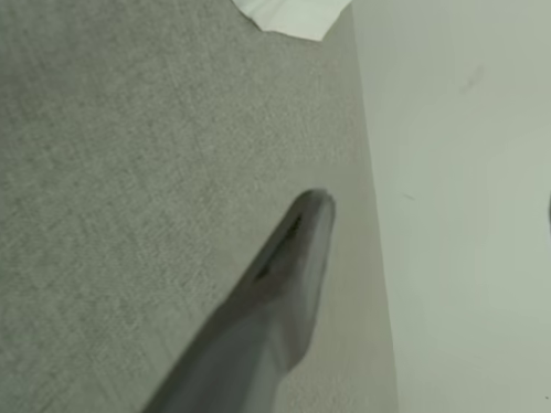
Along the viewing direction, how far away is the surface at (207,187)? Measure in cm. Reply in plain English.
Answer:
Along the camera's viewing axis, the surface at (207,187) is 19.7 centimetres out.
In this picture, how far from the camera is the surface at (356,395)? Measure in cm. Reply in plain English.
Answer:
Seen from the camera, the surface at (356,395) lies at a depth of 38.4 centimetres.
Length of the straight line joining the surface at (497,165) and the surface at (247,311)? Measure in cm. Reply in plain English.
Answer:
The real-world distance between the surface at (497,165) and the surface at (247,311) is approximately 59.8 centimetres.
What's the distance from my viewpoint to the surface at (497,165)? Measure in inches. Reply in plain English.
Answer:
From the viewpoint of this photo, the surface at (497,165) is 24.2 inches away.
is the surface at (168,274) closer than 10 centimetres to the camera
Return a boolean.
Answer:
False
